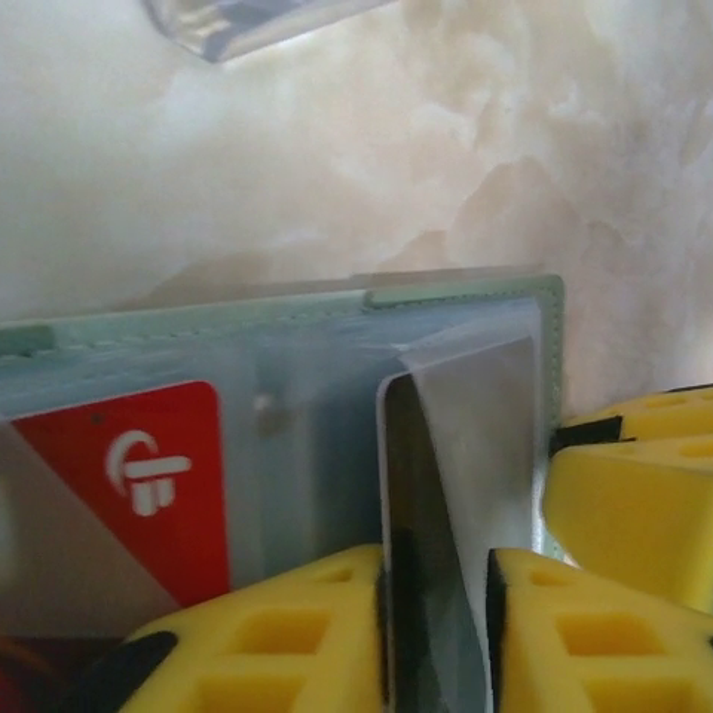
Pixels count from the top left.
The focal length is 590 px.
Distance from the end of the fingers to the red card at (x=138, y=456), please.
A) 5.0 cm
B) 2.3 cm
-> A
